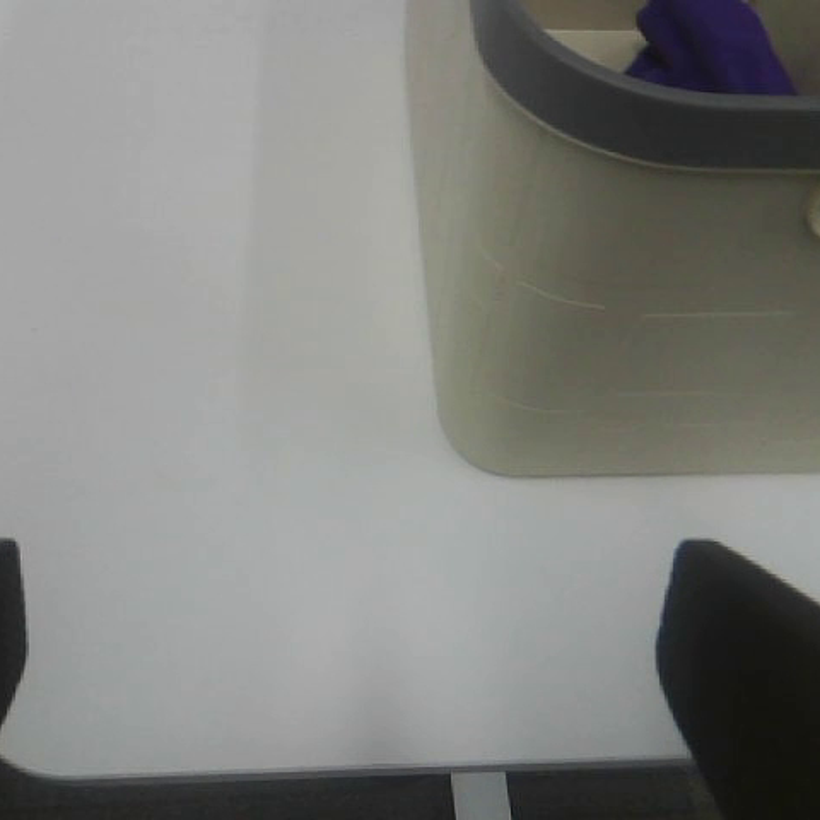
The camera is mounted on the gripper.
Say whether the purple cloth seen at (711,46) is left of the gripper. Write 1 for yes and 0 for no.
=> 0
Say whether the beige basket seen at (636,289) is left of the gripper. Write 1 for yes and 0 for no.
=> 0
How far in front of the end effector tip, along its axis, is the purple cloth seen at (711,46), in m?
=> 0.344 m
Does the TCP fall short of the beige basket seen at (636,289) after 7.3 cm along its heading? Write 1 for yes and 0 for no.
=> 1
